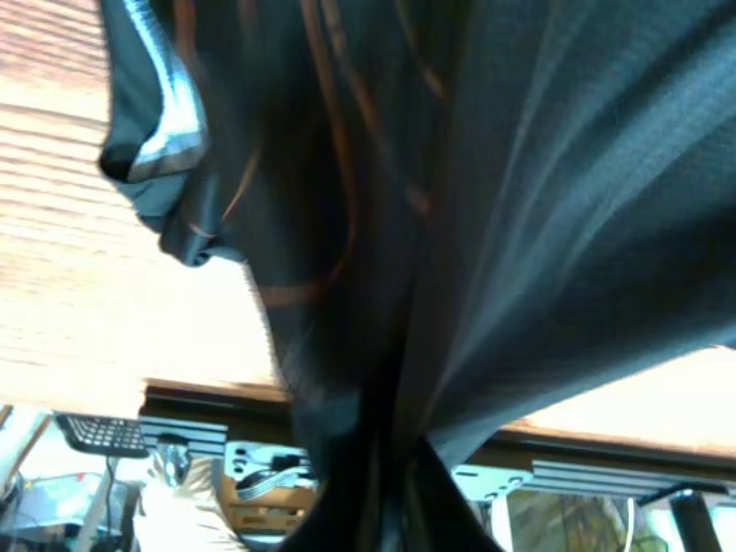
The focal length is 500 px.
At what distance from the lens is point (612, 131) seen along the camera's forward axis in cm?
14.3

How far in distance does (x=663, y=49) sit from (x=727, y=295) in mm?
101

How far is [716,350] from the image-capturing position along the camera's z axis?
24.9cm

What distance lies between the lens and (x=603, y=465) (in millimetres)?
341

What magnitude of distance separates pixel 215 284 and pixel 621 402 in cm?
24.8

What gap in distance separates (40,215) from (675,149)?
0.227 meters

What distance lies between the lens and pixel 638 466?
34.7cm

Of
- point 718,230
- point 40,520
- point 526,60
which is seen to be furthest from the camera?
point 40,520

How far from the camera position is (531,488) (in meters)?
0.365

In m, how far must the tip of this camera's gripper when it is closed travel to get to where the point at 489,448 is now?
0.261

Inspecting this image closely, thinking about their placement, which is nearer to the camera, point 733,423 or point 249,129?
point 249,129

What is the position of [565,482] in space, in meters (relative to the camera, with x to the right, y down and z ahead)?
(0.144, 0.150, 0.354)

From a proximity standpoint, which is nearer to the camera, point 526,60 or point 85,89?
point 526,60

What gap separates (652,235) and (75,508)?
3.415 m

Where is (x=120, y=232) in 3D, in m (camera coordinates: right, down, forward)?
(-0.097, -0.017, 0.201)

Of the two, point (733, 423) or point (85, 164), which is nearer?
point (85, 164)

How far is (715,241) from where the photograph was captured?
0.569ft

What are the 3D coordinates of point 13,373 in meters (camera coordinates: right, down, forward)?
(-0.207, 0.057, 0.300)

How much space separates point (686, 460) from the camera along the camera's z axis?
357mm

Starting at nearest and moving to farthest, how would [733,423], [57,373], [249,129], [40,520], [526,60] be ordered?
[526,60] < [249,129] < [57,373] < [733,423] < [40,520]

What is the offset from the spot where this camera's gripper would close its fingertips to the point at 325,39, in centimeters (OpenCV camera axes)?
(-1.5, -9.7, 3.8)

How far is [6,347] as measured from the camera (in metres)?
0.276

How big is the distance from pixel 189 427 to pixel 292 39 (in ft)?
0.803

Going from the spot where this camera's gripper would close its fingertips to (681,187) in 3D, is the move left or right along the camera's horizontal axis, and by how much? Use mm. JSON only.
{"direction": "right", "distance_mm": 102}

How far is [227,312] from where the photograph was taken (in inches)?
9.47

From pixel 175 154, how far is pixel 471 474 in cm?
27.5

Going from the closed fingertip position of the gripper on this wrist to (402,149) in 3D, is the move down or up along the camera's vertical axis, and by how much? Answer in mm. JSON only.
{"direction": "up", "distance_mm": 71}
